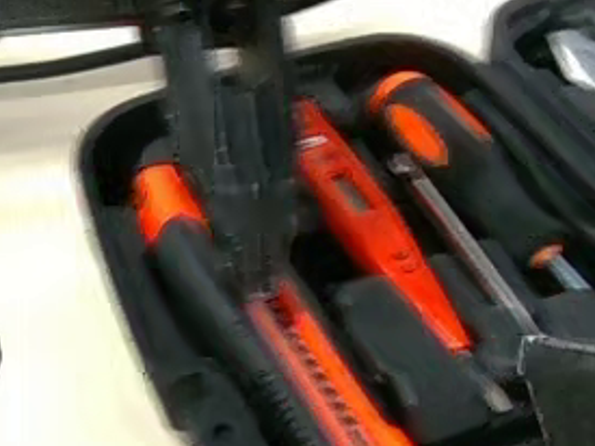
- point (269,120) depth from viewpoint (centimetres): 22
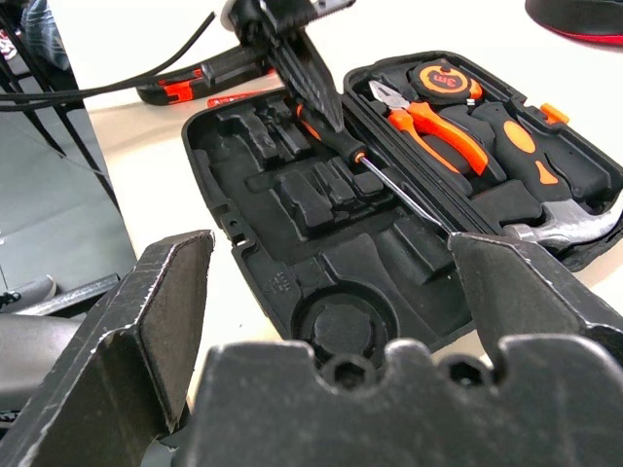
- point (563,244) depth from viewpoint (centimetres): 26
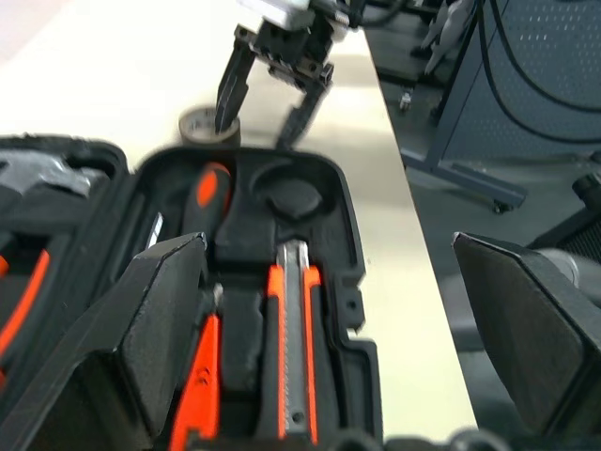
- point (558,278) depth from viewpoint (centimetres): 7
